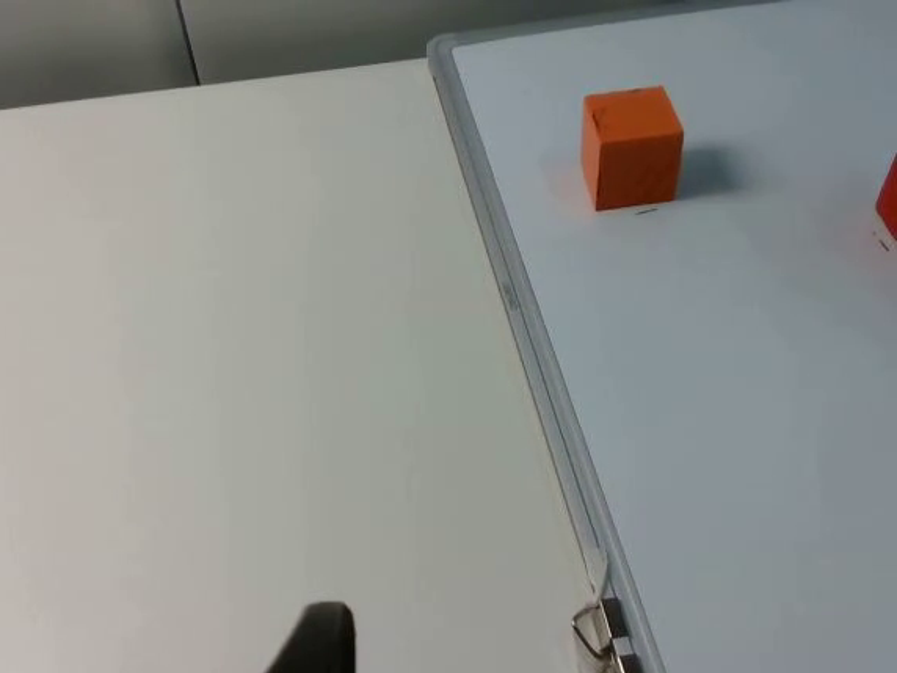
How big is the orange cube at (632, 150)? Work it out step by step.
True span ≈ 6.7 cm
Edges: (625, 92), (639, 202)
Span in the image = √((639 − 625)² + (202 − 92)²) = 111 px
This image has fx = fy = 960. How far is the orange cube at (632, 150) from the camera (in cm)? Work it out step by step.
Depth = focal length × true span ÷ span in the image = 960 × 6.7 ÷ 111 = 57.9 cm
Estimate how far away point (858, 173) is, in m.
0.611
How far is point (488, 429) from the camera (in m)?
0.505
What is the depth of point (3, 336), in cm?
57.6
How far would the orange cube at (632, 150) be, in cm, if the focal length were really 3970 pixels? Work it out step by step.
Depth = focal length × true span ÷ span in the image = 3970 × 6.7 ÷ 111 = 239.6 cm
